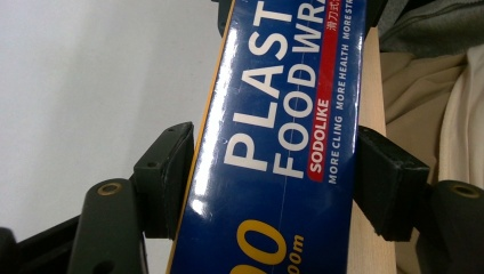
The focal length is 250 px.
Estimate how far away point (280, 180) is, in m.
0.08
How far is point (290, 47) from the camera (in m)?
0.09
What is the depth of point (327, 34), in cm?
8.9
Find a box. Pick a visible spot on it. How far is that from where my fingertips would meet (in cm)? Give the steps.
Where the fingertips would meet: at (264, 141), depth ≈ 11.2 cm
Box: at (264, 225), depth ≈ 7.4 cm
Forward = object depth - fingertip depth = 7.4 - 11.2 = -3.8 cm
Right of the fingertips ≈ -0.3 cm
Down from the fingertips ≈ 2.4 cm
Distance = √(forward² + right² + down²) = √((-3.8)² + (-0.3)² + 2.4²) = 4.5 cm
